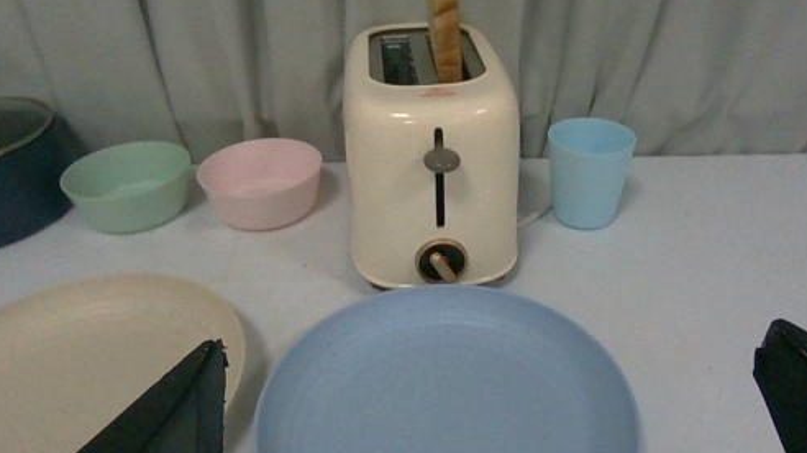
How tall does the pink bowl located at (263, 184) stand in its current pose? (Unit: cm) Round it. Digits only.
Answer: 4
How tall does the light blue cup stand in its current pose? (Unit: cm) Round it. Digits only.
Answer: 8
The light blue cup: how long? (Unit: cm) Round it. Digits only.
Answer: 10
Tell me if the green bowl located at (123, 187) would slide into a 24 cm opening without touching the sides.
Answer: yes
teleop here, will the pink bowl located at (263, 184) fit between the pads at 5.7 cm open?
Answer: no
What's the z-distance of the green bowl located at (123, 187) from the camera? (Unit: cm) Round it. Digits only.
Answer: 66
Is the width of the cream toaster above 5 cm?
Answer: yes
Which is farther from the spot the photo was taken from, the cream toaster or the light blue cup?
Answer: light blue cup
